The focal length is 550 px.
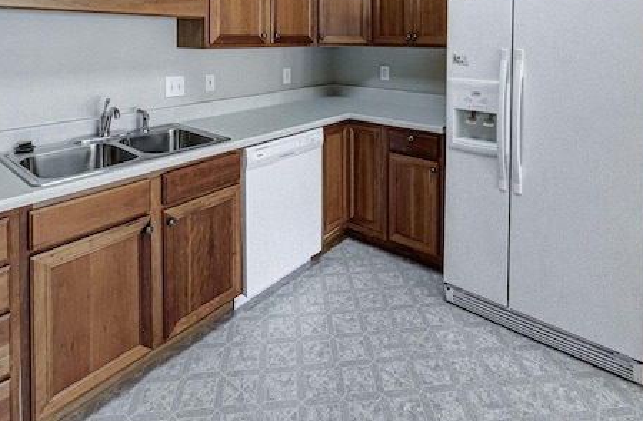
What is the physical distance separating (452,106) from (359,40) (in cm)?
117

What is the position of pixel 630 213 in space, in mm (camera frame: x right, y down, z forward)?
(1265, 12, 2246)

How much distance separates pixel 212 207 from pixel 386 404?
1164 millimetres

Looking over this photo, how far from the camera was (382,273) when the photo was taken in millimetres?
3414

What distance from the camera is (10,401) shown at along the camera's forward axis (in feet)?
5.90

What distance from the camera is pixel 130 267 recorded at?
85.8 inches

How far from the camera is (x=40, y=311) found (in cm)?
185

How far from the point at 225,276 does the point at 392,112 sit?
1.63m

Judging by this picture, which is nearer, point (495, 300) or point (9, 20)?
point (9, 20)

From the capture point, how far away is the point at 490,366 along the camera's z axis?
8.07 ft

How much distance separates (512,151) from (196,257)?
1.54m

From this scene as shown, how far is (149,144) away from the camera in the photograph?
276 centimetres

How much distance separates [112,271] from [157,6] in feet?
3.97

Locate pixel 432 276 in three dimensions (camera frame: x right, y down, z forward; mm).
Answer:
(682, 405, 3374)

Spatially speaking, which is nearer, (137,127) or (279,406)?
(279,406)

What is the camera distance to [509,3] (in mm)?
2452

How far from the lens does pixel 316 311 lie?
2.94 m

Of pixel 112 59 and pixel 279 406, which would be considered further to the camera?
pixel 112 59

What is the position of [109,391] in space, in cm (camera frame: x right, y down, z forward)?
(-87, 74, 223)

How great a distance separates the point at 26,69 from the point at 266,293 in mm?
1650

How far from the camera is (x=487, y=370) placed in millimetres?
2426
